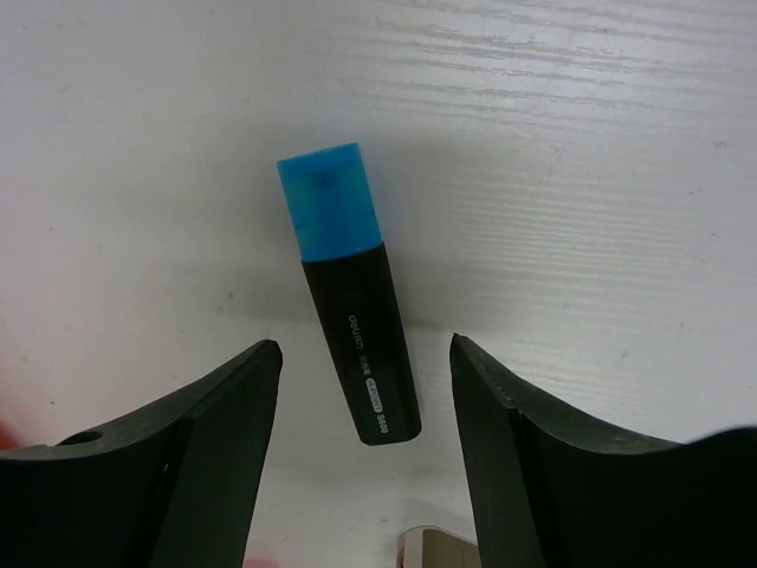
### How long is the blue-capped highlighter from one end to the other? A rough figure will do.
103 mm

### To pick up the blue-capped highlighter, how wide is it across? A rough figure will do.
26 mm

